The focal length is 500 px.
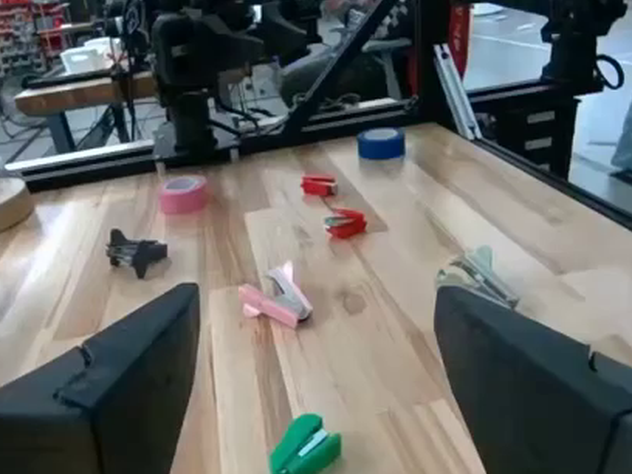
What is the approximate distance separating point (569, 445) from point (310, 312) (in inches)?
12.79

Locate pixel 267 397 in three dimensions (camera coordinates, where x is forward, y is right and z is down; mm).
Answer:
(317, -31, 101)

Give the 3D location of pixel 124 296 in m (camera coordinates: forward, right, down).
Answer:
(0.436, -0.171, 0.053)

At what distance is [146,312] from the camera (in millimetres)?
89

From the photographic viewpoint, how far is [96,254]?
0.512m

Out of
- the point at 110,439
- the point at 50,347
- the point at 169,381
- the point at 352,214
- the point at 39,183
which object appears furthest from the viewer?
the point at 39,183

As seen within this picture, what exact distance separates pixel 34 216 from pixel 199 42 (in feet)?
1.037

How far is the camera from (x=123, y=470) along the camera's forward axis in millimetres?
65

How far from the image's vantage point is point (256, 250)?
1.595 ft

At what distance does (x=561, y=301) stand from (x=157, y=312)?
1.165 feet

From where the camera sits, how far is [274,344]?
0.361 meters

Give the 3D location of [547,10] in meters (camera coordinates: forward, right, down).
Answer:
(0.793, 0.356, -0.351)

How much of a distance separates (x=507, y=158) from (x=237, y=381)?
1.494 ft

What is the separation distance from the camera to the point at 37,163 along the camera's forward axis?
0.757 m

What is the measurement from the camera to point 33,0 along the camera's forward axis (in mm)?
3499

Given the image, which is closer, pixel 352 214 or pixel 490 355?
pixel 490 355

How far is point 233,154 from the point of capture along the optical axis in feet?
2.382

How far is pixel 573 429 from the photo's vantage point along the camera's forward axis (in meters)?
0.068

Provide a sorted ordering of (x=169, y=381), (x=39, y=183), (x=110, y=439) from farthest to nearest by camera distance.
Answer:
(x=39, y=183) → (x=169, y=381) → (x=110, y=439)

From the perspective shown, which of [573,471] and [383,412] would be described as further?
[383,412]

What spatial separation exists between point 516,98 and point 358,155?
0.296 metres

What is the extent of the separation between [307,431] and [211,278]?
0.688ft

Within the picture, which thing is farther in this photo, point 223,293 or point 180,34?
point 180,34
